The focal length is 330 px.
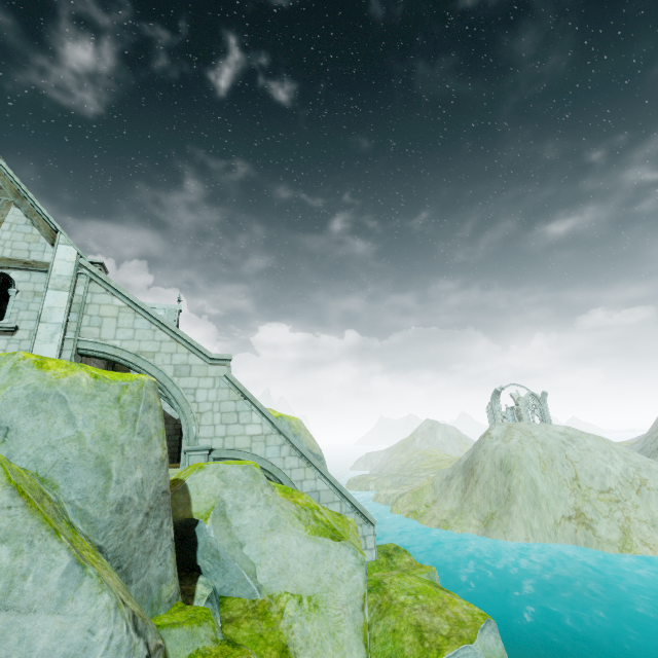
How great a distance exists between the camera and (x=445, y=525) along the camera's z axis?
29.9 metres

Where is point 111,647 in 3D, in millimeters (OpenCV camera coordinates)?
(-2001, 2928, 3027)

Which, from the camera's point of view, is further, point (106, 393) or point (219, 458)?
point (219, 458)

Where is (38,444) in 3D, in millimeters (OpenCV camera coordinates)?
(-3580, 1425, 4055)

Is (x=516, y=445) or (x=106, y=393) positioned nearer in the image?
(x=106, y=393)

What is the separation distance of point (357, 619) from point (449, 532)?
26.7 metres

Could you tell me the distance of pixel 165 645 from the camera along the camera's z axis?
13.2 feet

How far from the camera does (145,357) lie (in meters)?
10.4

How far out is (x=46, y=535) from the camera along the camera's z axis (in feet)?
9.99

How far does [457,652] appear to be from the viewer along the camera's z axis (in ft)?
21.0

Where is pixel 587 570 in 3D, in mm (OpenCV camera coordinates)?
(17880, 16671, 22750)

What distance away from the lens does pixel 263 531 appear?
777cm

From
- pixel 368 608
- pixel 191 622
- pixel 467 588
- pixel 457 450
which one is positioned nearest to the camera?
pixel 191 622

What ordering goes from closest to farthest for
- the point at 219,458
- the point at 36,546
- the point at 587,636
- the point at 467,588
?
the point at 36,546, the point at 219,458, the point at 587,636, the point at 467,588

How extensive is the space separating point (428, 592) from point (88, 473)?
808 cm

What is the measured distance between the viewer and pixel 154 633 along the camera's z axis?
11.5ft

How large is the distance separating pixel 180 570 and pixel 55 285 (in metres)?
8.83

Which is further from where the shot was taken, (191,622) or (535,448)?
(535,448)

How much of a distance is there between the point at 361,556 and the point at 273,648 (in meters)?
2.70

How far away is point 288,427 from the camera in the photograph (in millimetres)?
14977

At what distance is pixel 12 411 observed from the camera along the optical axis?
13.4 ft

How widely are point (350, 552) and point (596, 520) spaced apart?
1036 inches

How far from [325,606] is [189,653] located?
372 centimetres
